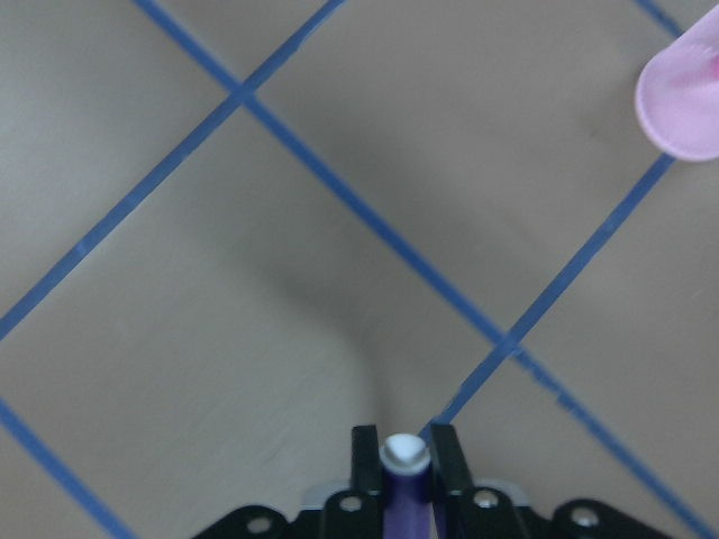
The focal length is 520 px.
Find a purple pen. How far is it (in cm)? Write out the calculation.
Location: (402, 454)
Opposite edges: (385, 486), (428, 486)
Size in pixels = 428 - 385 = 43 px
Real size ≈ 1.1 cm
Distance from the camera = focal length · real size / size in pixels = 520 · 1.1 / 43 = 13.3 cm
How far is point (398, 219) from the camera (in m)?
0.34
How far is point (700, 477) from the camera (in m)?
0.33
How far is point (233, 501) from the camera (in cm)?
31.7
